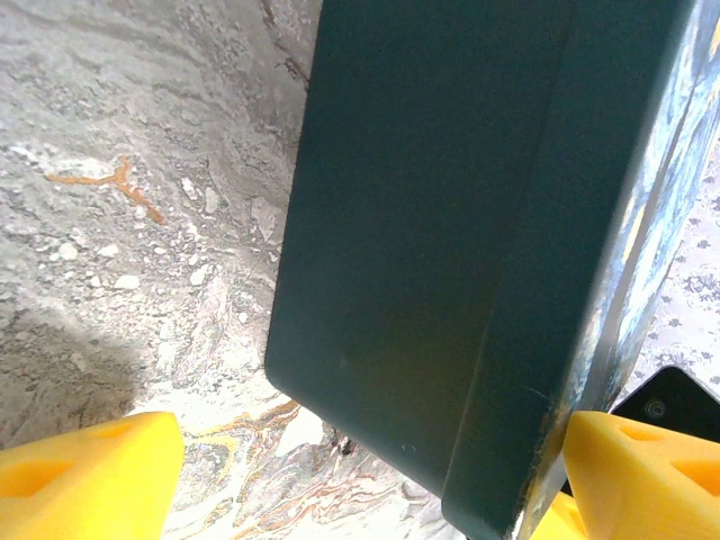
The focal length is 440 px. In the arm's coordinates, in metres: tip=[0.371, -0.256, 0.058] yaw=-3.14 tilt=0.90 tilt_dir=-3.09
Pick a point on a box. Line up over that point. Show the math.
Box: pixel (428, 226)
Going straight down, the gripper lands at: (245, 362)
Error right in the image ≈ 0.013 m
Error up in the image ≈ 0.044 m
Image right, in the arm's axes = (cos(yaw), sin(yaw)) = (cos(-3.14), sin(-3.14)) = (-1.000, -0.002)
Image up, in the arm's axes = (-sin(yaw), cos(yaw)) = (0.002, -1.000)
Move = error right × image right + error up × image up = 0.013 × (-1.000, -0.002) + 0.044 × (0.002, -1.000) = (-0.013, -0.044) m
Goal = tip + move = (0.371, -0.256) + (-0.013, -0.044) = (0.358, -0.300) m
Length of the move = √((-0.013)² + (-0.044)²) = 0.046 m
Lined up to begin with (within 0.02 m)? 0.046 ≥ 0.02, so no
